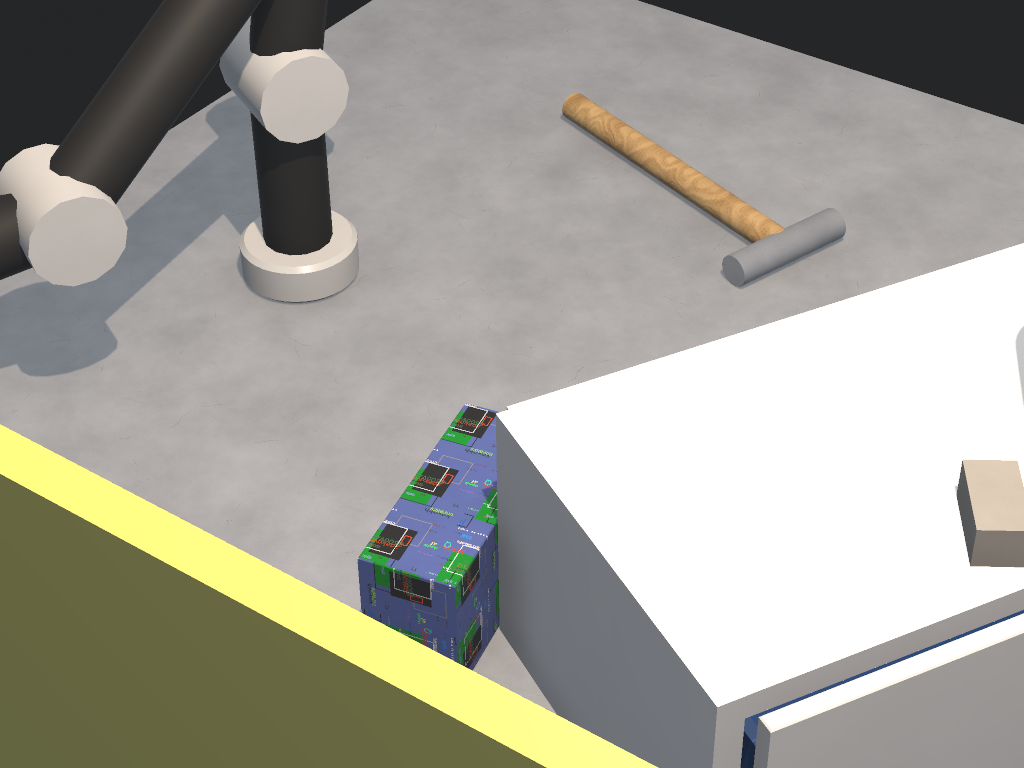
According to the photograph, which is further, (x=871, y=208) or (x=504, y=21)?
(x=504, y=21)

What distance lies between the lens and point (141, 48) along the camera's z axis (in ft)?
4.629

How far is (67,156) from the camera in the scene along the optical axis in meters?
1.406

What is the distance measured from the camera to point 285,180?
155.0 centimetres

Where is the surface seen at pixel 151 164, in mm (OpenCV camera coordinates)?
(-312, -190, 1762)

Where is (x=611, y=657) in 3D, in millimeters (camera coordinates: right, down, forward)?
(56, 154, 1148)

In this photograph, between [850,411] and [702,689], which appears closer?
[702,689]

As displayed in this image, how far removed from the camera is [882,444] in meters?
1.186

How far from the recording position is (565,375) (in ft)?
5.019

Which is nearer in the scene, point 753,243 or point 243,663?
point 243,663

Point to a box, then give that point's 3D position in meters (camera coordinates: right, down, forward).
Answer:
(442,547), at (-0.043, 0.100, 1.249)

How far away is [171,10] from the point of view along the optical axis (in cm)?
141.1

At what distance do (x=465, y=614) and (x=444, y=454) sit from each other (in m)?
0.116

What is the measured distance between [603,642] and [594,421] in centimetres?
13.5

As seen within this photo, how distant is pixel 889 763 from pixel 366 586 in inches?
13.36

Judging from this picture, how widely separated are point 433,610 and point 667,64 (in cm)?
80.1

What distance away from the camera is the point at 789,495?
1.152 meters

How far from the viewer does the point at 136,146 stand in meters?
1.413
